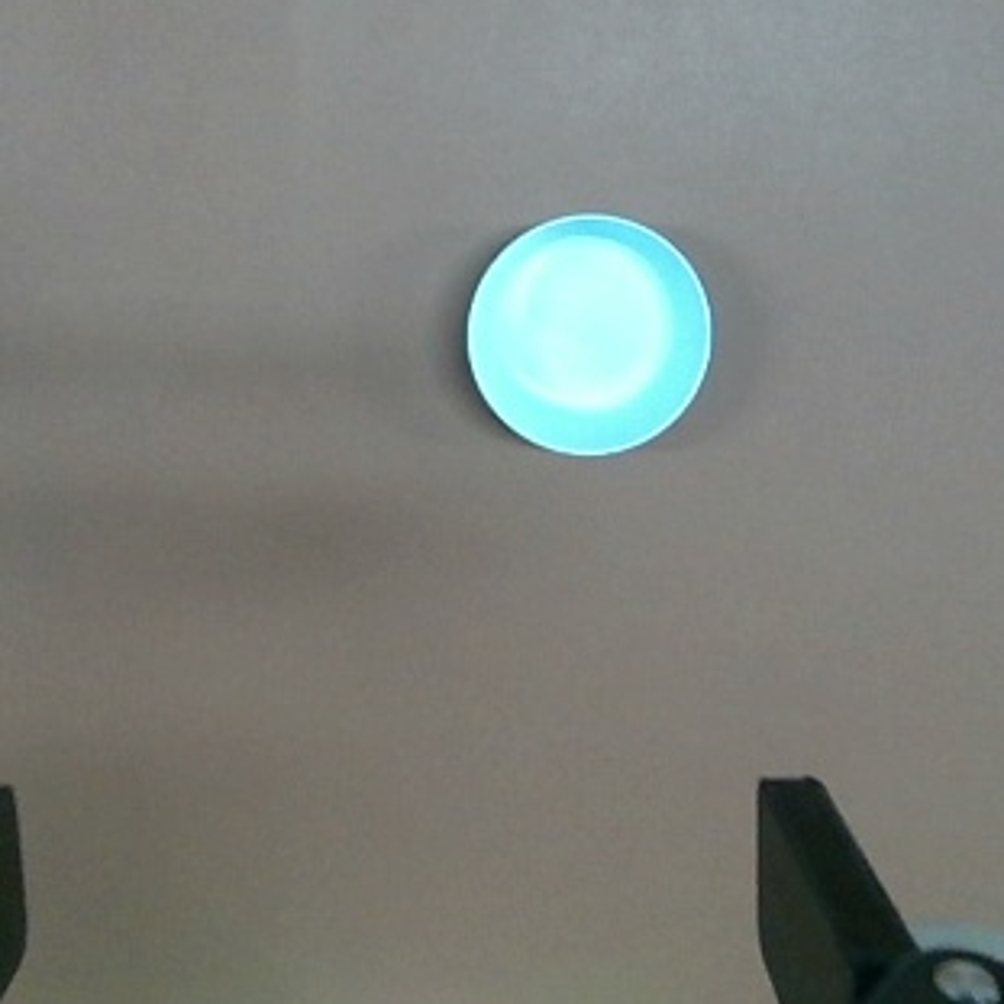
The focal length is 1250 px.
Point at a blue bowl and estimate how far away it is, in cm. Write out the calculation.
Pixel: (589, 311)
Endpoints: (469, 334), (708, 334)
Size in the image = 708 − 469 = 239 px
True size ≈ 12.1 cm
Distance from the camera = focal length × true size ÷ size in the image = 1250 × 12.1 ÷ 239 = 63.3 cm
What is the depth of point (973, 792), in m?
0.696
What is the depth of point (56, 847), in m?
0.716
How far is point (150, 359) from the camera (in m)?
0.671
